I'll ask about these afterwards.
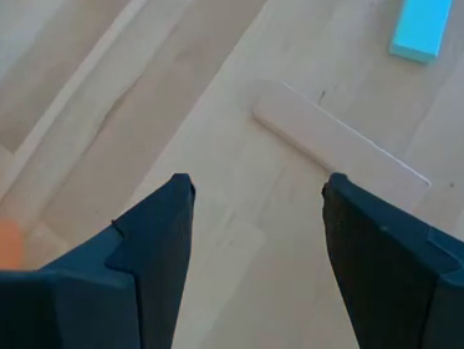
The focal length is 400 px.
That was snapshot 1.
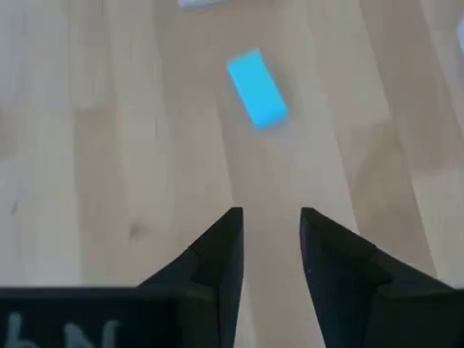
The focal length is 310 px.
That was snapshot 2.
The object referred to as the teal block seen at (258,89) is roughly 7 cm long.
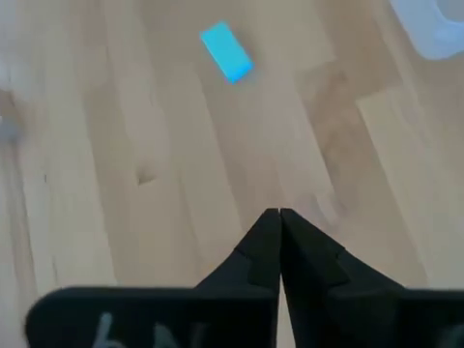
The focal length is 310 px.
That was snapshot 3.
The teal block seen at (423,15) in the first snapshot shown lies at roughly 28 cm from the camera.
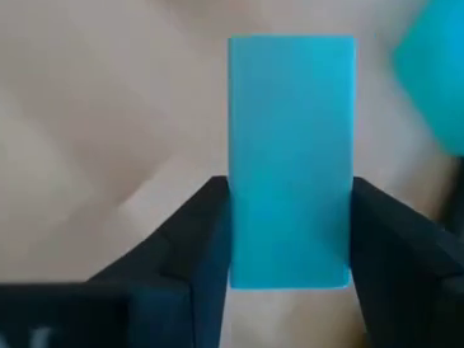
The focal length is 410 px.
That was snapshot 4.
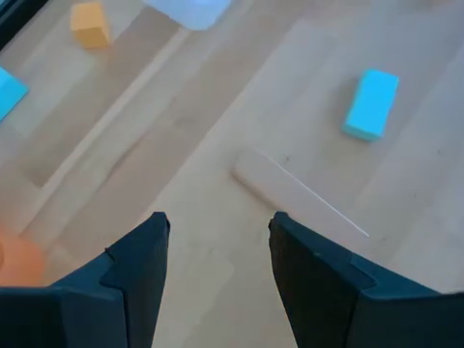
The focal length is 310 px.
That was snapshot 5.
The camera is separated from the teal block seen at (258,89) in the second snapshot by 26 cm.
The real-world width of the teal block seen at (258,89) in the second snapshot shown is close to 3 cm.
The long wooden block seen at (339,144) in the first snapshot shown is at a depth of 27 cm.
